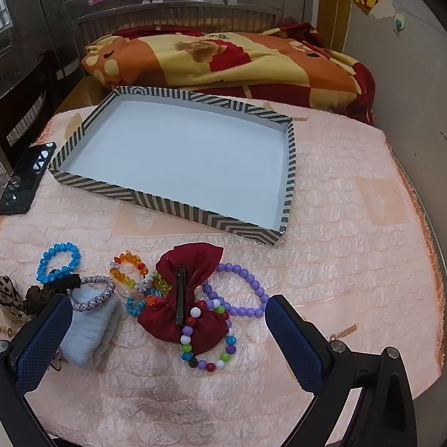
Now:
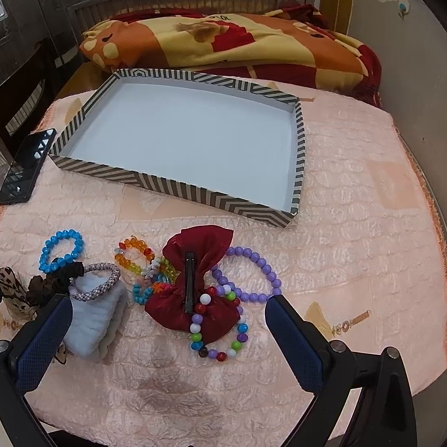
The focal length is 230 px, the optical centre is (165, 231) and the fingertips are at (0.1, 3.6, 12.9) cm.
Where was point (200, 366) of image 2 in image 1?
[190, 375]
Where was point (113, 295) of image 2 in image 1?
[108, 306]
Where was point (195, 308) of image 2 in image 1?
[185, 320]
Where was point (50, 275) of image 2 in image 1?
[47, 286]
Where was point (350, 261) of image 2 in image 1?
[337, 277]
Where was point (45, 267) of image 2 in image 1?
[42, 277]
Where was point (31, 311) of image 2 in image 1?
[28, 319]
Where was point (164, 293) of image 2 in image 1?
[156, 306]
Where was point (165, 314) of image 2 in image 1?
[157, 325]
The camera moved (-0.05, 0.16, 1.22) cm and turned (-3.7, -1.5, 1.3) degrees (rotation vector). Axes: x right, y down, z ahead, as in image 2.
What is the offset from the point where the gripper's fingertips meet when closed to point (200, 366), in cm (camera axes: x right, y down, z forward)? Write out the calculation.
Same point in image 1: (190, 375)
Lens distortion: too large to triangulate
Estimated depth ≈ 18.4 cm
Right of the camera ≈ 3.2 cm
Down from the camera ≈ 12.4 cm
From the fingertips = (right, down, depth) - fingertips = (3.2, 12.4, 18.4) - (0.1, 3.6, 12.9) = (3.1, 8.8, 5.5) cm
If I closed now, would that point be between the fingertips? no
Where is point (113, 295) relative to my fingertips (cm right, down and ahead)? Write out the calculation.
Same point in image 1: (108, 306)
Lens distortion: small
Corrected for the turn = (108, 306) rotated by (3.7, 1.5, -1.3) degrees = (117, 291)
Disparity in x = 117 - 113 = 4 px, too small to triangulate
Estimated depth ≈ 19.5 cm
Right of the camera ≈ -4.6 cm
Down from the camera ≈ 5.7 cm
From the fingertips = (right, down, depth) - fingertips = (-4.6, 5.7, 19.5) - (0.1, 3.6, 12.9) = (-4.7, 2.1, 6.6) cm
If I closed now, would that point be between the fingertips? no
